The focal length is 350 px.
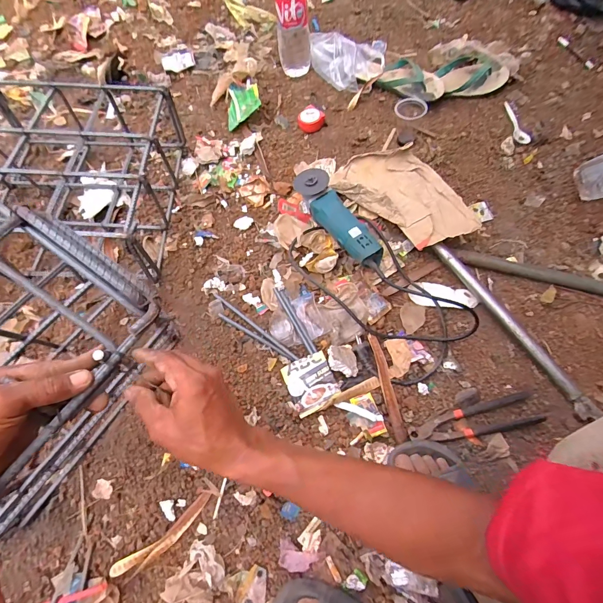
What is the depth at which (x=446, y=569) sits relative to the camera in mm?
288

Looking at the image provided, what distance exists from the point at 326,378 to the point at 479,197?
0.545 metres

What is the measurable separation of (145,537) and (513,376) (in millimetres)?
667

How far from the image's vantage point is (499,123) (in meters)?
0.900

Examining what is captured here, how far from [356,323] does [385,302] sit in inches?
3.20

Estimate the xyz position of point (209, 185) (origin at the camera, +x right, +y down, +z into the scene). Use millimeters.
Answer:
(-218, -274, 834)

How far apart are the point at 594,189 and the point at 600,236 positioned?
106mm

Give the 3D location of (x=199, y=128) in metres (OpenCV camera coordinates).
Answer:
(-0.270, -0.460, 0.934)

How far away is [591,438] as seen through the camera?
10.98 inches

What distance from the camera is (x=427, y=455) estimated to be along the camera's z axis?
1.832ft

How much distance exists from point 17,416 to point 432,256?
68.4 cm

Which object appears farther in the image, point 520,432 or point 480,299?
point 480,299

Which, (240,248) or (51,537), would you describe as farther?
(240,248)

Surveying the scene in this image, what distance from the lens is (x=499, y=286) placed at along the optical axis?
69.4 centimetres

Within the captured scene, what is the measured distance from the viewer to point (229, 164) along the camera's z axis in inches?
34.60

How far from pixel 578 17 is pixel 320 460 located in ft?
4.898

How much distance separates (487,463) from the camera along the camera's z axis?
0.561 metres

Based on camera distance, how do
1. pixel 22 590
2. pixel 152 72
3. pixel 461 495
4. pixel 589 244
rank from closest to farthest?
pixel 461 495 < pixel 22 590 < pixel 589 244 < pixel 152 72

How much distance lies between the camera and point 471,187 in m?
0.817

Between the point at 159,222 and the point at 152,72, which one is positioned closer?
the point at 159,222

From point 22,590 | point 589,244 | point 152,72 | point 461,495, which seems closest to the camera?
point 461,495

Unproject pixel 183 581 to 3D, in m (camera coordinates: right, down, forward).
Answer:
(-0.173, 0.409, 0.514)

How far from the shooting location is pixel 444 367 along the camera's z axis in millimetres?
629
